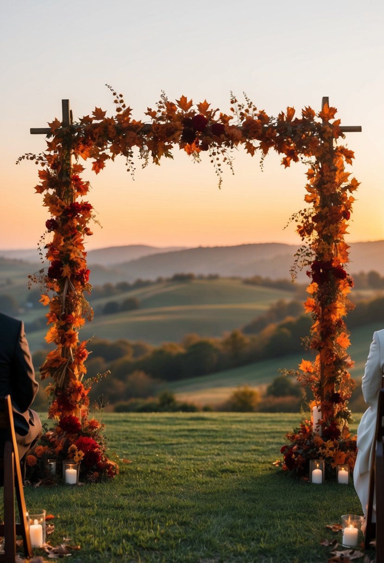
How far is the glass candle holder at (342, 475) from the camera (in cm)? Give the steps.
Opposite edges: (343, 464), (343, 484)
Physical span ~ 18.5 cm
Apparent span = 484 - 464 = 20 px
Focal length ~ 620 px
Depth = focal length * physical span / apparent span = 620 * 18.5 / 20 = 573.5 cm
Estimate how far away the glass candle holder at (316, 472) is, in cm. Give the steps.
Opposite edges: (317, 459), (317, 484)
Physical span ~ 22.7 cm
Apparent span = 484 - 459 = 25 px
Depth = focal length * physical span / apparent span = 620 * 22.7 / 25 = 563.0 cm
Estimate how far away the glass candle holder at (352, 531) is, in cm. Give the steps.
Opposite edges: (351, 514), (351, 547)
Physical span ~ 20.8 cm
Apparent span = 547 - 514 = 33 px
Depth = focal length * physical span / apparent span = 620 * 20.8 / 33 = 390.8 cm
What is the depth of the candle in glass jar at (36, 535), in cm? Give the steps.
Opposite edges: (35, 519), (36, 547)
Physical span ~ 17.4 cm
Apparent span = sqrt((36 - 35)**2 + (547 - 519)**2) = 28 px
Depth = focal length * physical span / apparent span = 620 * 17.4 / 28 = 385.3 cm
